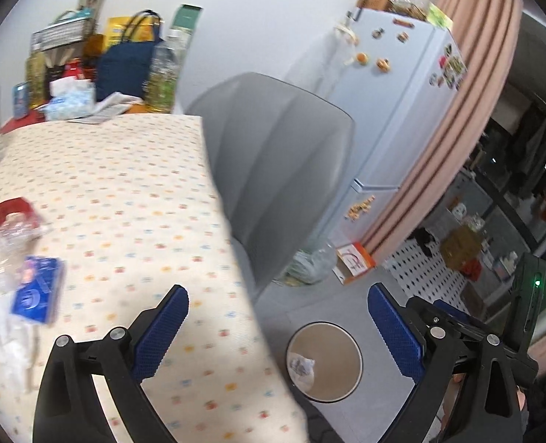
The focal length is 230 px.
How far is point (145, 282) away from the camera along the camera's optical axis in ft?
0.649

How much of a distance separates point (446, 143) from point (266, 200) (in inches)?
41.71

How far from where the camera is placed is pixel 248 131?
0.579m

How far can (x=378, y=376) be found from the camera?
88.3cm

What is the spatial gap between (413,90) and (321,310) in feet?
3.688

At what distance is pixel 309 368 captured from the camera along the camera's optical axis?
0.666 meters

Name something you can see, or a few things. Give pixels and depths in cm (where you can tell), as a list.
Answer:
- bench (129,179): 29.0 cm
- crushed bottle (13,222)
- blue packet (37,288)

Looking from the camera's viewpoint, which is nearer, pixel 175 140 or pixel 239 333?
pixel 239 333

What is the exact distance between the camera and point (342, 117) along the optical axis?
479mm

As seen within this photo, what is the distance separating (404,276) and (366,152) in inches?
46.09

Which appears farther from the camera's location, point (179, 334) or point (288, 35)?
point (288, 35)

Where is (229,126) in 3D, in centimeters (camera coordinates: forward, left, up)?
(58.3, 12.1, 26.4)

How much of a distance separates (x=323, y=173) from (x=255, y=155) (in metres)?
0.215

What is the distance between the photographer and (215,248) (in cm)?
26.2

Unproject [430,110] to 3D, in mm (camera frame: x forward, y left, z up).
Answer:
(773, -732, 522)

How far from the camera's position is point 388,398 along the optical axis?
78.3 cm

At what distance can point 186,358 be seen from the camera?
161 millimetres
